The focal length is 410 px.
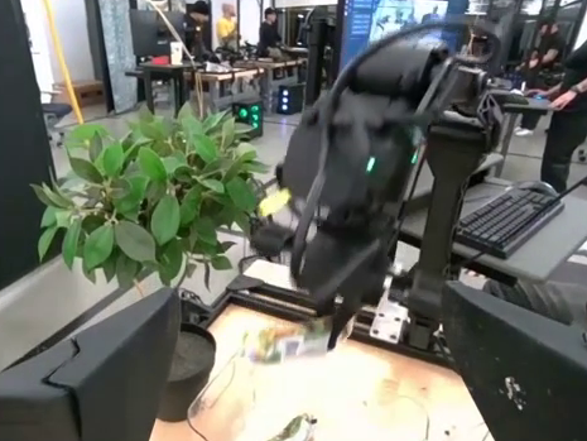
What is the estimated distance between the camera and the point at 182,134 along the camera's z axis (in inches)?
16.09

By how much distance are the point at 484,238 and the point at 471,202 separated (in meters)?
0.26

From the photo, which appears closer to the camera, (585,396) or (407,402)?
(585,396)

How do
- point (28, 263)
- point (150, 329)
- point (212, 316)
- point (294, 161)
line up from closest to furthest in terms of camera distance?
point (150, 329) < point (294, 161) < point (212, 316) < point (28, 263)

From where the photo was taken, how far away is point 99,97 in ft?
18.13

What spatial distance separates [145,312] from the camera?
0.282 feet

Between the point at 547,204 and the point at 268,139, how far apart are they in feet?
14.98

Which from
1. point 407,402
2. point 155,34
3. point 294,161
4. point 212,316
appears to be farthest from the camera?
point 155,34

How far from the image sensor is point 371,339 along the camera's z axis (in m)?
0.76

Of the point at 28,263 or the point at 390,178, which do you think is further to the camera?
the point at 28,263

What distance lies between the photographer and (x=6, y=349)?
6.044 ft

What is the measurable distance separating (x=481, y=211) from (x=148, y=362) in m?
1.16

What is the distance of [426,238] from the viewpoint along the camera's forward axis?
0.64 m

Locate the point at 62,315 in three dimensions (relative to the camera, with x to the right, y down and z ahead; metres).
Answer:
(-1.242, 0.509, 2.106)

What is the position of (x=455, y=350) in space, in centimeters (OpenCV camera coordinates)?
(3.9, 3.2, 10.1)

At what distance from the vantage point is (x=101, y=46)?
5.12 meters

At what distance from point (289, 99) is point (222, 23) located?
54.39 inches

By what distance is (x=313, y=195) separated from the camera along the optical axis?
28.6cm

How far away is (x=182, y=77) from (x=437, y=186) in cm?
487.2

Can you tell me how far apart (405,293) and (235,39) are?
5.55 m

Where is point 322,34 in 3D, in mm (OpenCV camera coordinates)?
(82, -539, 1196)

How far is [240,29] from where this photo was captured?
5.57 meters

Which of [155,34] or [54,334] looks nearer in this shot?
[54,334]
